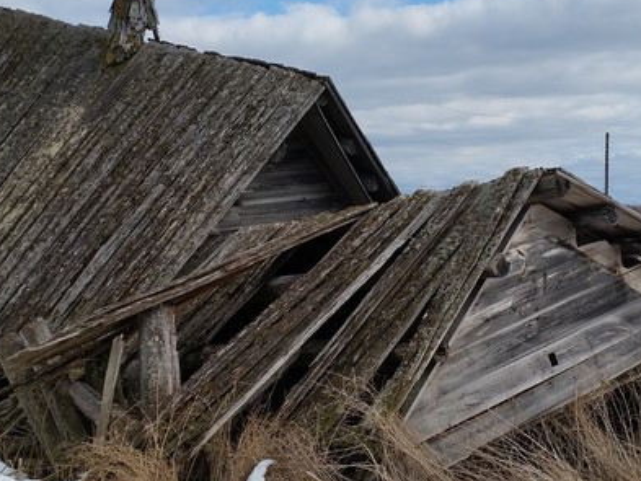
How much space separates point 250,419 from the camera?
767 cm

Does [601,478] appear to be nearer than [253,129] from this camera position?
Yes

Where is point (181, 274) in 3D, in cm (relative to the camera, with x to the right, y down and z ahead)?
(-120, 29, 1024)

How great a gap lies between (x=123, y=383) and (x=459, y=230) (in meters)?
2.62

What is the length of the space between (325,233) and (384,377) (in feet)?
5.55

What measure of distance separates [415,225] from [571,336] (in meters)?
1.47

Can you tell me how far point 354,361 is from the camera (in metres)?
7.85

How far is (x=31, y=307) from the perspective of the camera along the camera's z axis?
10.8 m

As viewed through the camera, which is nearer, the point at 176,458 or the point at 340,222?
the point at 176,458

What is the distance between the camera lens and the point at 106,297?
1029 centimetres

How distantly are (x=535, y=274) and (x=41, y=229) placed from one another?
205 inches

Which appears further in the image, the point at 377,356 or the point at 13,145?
the point at 13,145

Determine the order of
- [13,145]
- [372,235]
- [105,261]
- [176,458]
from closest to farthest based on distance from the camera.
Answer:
[176,458]
[372,235]
[105,261]
[13,145]

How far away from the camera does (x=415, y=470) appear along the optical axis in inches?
286

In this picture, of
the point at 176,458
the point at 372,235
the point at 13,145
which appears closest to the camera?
the point at 176,458

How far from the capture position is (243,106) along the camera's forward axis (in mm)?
11740

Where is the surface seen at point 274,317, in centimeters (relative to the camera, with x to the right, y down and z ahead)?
(-33, 55, 846)

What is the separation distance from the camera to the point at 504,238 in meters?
8.24

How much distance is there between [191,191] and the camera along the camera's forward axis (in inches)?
428

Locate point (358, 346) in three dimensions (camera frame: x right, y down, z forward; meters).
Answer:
(0.25, 0.71, 7.96)

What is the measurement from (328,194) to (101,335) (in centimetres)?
566

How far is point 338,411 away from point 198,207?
3667 millimetres

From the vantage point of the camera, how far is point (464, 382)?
26.8 ft
